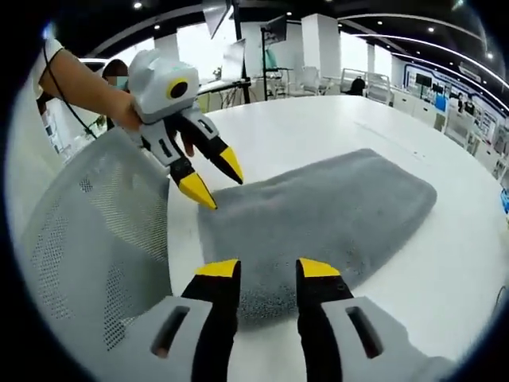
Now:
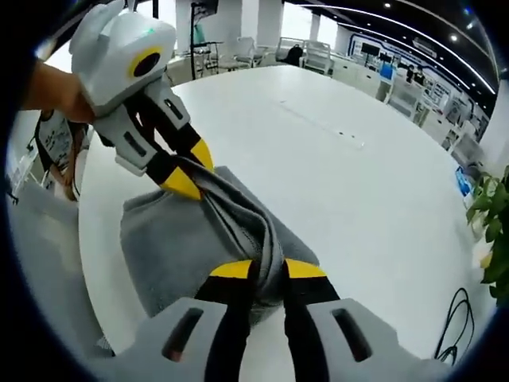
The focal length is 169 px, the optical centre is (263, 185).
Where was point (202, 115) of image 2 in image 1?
[304, 126]
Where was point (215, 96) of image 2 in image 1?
[309, 114]
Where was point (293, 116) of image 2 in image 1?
[379, 136]
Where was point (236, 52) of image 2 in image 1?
[302, 80]
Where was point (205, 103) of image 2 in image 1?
[302, 117]
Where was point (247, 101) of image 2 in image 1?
[339, 121]
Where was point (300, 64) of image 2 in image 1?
[363, 95]
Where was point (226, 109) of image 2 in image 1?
[324, 124]
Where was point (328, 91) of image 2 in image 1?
[397, 120]
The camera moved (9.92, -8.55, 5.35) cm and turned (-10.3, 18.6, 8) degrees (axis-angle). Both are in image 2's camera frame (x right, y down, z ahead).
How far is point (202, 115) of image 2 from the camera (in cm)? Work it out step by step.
Match in image 1: (304, 126)
Lens distortion: too large to triangulate
Depth ≈ 38.6 cm
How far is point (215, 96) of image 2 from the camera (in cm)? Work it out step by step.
Match in image 1: (309, 114)
Lens distortion: too large to triangulate
Depth ≈ 47.4 cm
